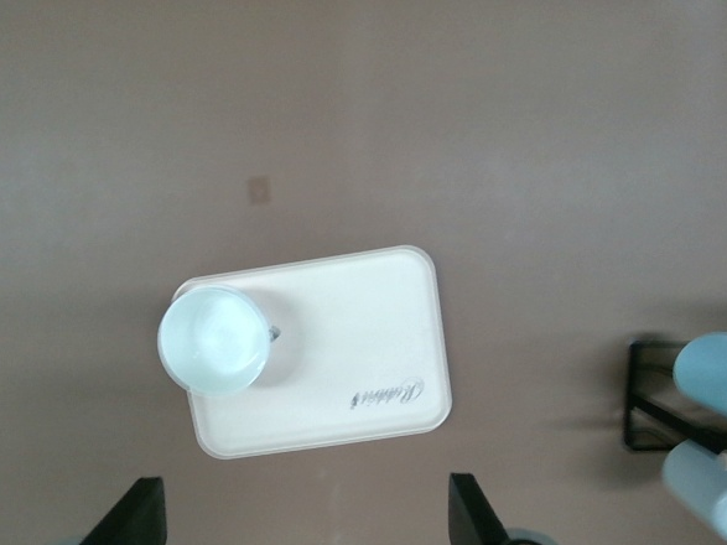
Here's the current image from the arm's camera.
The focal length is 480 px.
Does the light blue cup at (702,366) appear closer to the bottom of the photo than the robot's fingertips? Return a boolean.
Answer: False.
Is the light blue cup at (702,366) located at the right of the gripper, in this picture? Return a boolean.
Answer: True
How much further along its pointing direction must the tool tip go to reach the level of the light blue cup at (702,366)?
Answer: 0.275 meters.
